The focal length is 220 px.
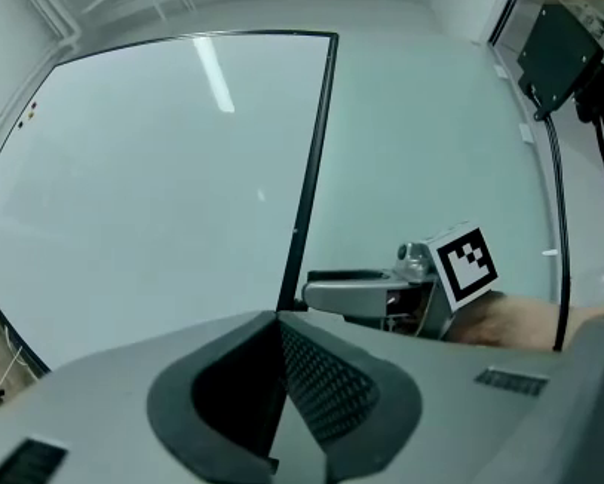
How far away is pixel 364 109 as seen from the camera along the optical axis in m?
0.812

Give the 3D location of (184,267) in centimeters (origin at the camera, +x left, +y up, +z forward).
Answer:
(16.8, -4.3, 30.3)

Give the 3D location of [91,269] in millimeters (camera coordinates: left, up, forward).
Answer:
(365, -66, 302)

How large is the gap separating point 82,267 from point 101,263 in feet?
0.176

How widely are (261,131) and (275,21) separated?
5.284 ft

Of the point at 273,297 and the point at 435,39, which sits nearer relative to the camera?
the point at 273,297

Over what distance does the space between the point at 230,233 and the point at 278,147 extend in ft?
0.505

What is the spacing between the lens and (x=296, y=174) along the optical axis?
0.322m

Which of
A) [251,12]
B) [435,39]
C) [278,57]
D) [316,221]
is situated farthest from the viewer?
[251,12]

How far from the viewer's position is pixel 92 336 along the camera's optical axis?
0.284 meters

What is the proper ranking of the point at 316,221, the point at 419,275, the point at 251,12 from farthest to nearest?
the point at 251,12 > the point at 316,221 > the point at 419,275

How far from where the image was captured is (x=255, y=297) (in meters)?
0.295

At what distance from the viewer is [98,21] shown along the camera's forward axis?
1.114 metres

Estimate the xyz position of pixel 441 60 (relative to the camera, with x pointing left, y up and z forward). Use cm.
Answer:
(-79.3, 92.5, 87.5)

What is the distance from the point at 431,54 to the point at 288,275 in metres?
1.413

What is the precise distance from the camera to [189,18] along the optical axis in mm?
1263

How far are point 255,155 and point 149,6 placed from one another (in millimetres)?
2663

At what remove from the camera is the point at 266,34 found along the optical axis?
1.245 ft

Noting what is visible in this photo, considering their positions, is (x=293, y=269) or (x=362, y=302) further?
(x=293, y=269)

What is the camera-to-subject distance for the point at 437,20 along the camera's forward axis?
3.337 feet

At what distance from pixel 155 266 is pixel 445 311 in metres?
0.373

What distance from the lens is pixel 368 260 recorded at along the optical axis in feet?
2.155

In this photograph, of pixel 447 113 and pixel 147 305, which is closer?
pixel 147 305
